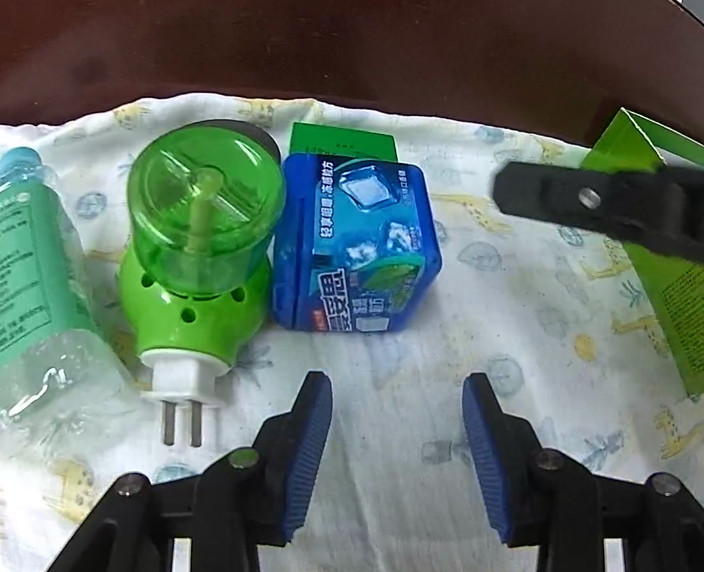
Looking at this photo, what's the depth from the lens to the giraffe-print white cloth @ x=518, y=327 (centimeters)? 18.3 cm
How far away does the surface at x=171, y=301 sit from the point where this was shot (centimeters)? 12.1 cm
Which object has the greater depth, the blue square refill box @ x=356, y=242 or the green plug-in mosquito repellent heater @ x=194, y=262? The blue square refill box
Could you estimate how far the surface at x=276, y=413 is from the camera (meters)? 0.143 m
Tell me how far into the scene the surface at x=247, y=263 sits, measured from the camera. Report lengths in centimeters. 10.9 cm
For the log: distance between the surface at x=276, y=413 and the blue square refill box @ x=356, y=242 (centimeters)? 7.1 cm
